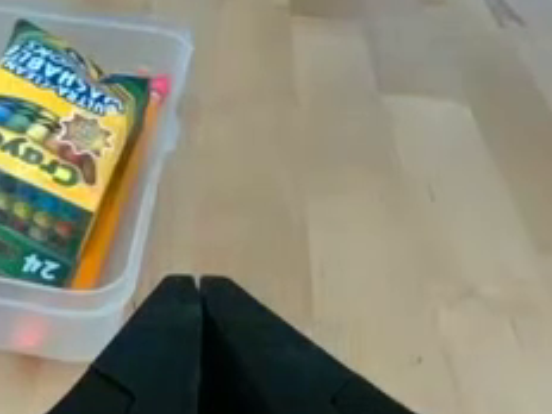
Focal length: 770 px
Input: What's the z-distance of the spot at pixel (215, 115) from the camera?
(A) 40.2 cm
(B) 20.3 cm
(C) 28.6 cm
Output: (A) 40.2 cm
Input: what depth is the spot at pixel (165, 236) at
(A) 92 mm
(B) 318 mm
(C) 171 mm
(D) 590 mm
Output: (B) 318 mm
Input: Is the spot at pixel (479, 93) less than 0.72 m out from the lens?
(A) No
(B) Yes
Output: (B) Yes
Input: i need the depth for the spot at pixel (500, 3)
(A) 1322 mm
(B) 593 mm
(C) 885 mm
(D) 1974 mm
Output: (B) 593 mm
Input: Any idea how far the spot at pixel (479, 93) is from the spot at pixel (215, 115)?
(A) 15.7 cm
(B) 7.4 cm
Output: (A) 15.7 cm
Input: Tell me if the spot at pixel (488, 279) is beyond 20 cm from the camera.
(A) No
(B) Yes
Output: (B) Yes
